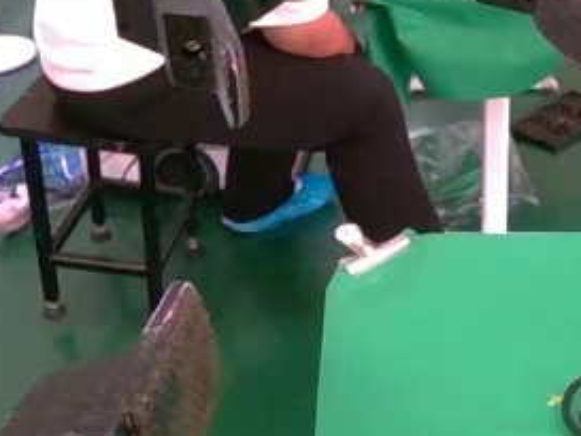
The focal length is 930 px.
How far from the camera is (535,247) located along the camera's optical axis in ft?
2.632

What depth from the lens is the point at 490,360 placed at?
686mm

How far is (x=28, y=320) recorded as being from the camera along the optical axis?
1.923m

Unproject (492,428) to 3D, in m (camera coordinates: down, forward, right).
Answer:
(0.146, 0.626, 0.140)

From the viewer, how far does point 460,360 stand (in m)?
0.690

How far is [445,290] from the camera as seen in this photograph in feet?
2.505

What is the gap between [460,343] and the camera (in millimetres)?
706

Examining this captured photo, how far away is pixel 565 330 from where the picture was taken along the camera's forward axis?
70.4 centimetres

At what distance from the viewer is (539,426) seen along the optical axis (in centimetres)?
62.3

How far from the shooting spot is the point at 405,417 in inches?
25.38
